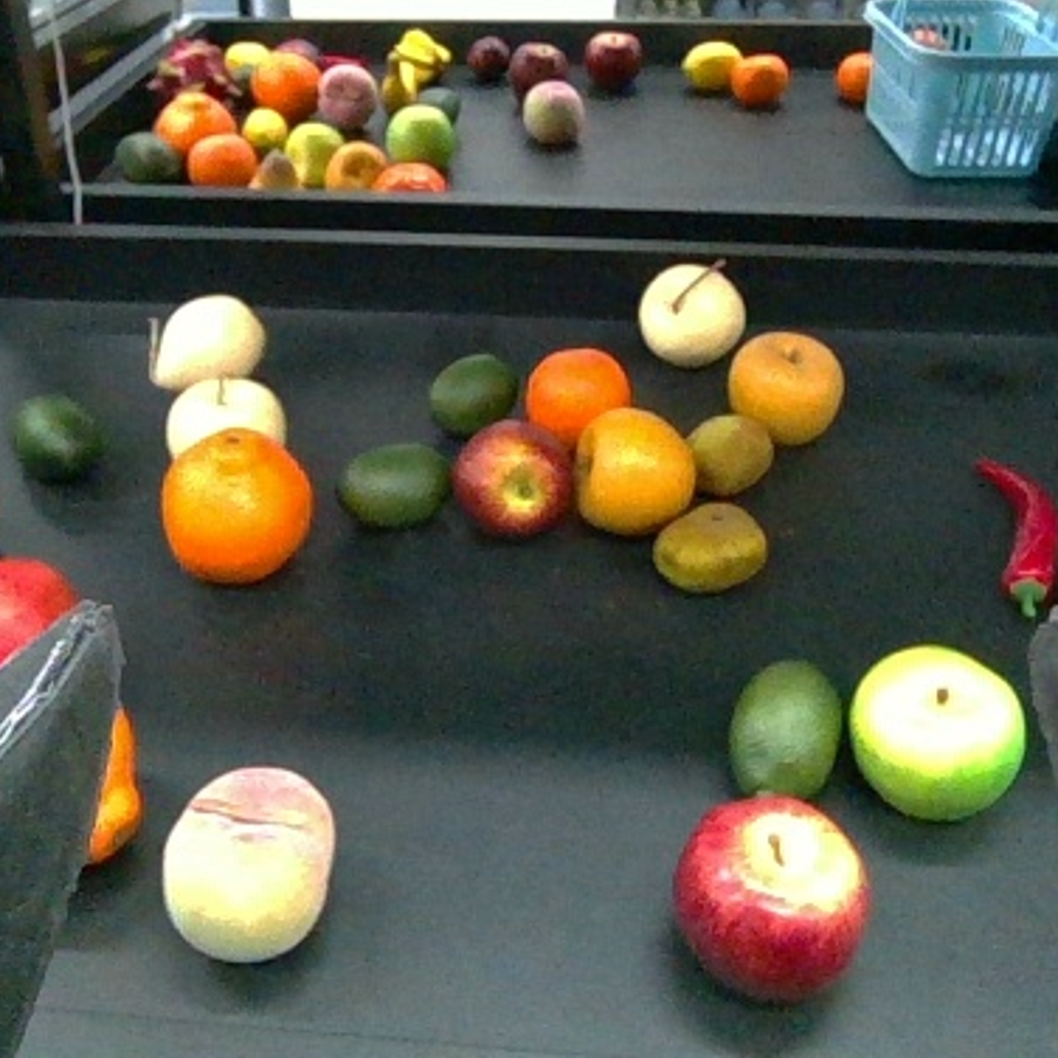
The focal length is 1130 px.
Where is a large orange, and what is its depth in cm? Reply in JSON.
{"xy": [237, 507], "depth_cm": 69.4}
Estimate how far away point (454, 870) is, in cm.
55.4
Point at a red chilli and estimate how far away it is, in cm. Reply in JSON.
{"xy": [1031, 530], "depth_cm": 75.8}
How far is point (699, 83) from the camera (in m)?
1.873
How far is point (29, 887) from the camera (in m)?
0.085
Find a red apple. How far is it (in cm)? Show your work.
Pixel: (772, 893)
Edges: (739, 991), (802, 804)
Apparent span = √((802 − 739)² + (991 − 804)²) = 197 px
Actual span ≈ 8.4 cm
Depth = focal length × actual span / apparent span = 1130 × 8.4 / 197 = 48.2 cm
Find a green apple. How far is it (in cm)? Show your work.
Pixel: (938, 727)
Edges: (889, 802), (981, 664)
Apparent span = √((981 − 889)² + (802 − 664)²) = 166 px
Actual span ≈ 8.9 cm
Depth = focal length × actual span / apparent span = 1130 × 8.9 / 166 = 60.6 cm
